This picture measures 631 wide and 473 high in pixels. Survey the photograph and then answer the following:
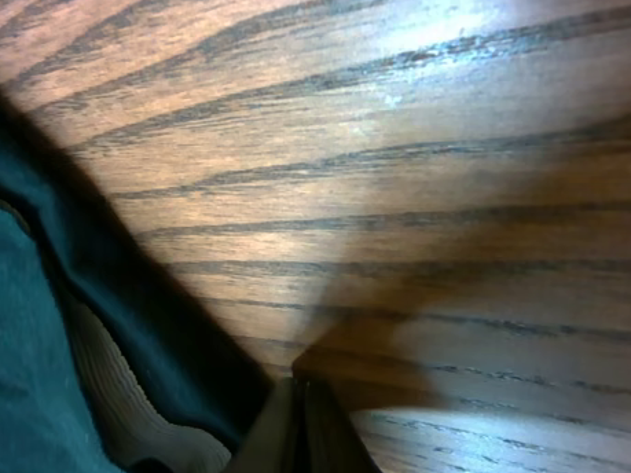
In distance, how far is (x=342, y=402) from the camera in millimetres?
96

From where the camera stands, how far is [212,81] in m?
0.07

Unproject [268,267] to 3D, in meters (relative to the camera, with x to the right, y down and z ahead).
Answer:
(-0.009, 0.006, 0.085)

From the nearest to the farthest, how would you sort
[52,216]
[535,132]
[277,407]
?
[535,132]
[277,407]
[52,216]

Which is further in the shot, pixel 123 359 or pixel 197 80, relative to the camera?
pixel 123 359

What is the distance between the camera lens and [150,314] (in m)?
0.10

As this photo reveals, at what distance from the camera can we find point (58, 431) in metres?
0.13

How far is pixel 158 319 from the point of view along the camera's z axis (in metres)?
0.10

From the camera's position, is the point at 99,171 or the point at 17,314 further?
the point at 17,314

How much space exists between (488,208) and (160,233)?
0.214 ft

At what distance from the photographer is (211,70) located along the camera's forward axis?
6.8 centimetres

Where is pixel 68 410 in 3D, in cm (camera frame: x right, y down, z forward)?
(-6.8, 4.8, 11.9)

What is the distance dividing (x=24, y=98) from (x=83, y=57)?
0.076 feet

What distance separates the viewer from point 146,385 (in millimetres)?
107

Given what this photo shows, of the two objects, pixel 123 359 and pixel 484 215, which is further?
pixel 123 359

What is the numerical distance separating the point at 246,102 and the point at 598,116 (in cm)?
4.7

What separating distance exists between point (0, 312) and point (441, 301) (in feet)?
0.38

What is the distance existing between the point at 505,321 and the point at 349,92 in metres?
0.04

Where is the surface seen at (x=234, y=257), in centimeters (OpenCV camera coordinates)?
(-1.6, 0.4, 8.8)

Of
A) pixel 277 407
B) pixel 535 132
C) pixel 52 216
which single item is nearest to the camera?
pixel 535 132

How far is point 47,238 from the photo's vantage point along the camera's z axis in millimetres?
100

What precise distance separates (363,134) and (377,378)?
0.05 meters

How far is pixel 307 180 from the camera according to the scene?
2.81 inches
